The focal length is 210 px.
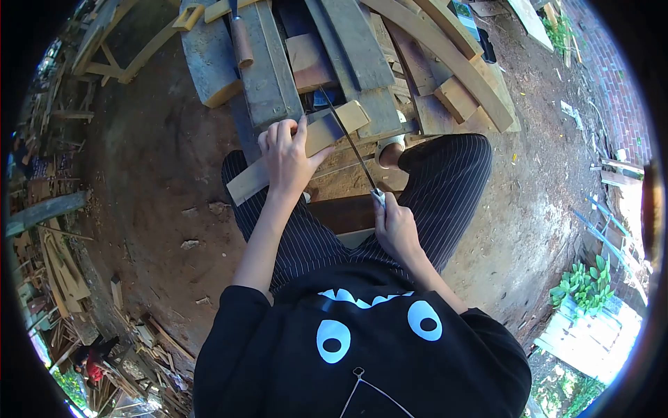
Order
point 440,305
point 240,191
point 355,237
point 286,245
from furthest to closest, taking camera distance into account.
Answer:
point 355,237 → point 286,245 → point 240,191 → point 440,305

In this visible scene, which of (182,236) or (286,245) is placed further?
(182,236)

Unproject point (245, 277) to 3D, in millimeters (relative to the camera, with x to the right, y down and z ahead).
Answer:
(-143, 106, 325)

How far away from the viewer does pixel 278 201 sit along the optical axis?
0.325 m

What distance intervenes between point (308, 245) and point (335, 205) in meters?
0.191

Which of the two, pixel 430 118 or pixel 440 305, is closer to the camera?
pixel 440 305

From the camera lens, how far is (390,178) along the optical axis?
1013 millimetres

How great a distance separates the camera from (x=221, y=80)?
325 mm

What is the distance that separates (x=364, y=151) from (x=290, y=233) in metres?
0.688

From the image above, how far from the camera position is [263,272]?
1.091 ft

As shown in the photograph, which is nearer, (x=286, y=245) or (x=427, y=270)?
(x=427, y=270)

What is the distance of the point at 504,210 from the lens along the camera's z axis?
1046mm

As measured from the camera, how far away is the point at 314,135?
0.337 m

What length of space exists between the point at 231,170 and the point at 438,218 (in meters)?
0.469

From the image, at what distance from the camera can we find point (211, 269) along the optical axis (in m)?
1.206

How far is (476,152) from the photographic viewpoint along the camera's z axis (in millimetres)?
357

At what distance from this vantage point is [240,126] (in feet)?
1.284

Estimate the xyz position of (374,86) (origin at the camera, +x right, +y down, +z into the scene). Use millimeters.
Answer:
(74, -221, 318)

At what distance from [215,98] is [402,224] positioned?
43.5 cm

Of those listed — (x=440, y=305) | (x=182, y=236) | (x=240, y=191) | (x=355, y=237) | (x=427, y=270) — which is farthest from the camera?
(x=182, y=236)

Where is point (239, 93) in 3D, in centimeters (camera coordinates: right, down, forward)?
(-19.3, -25.2, 36.7)

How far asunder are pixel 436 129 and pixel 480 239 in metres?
1.059

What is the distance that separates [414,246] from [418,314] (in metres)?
0.129
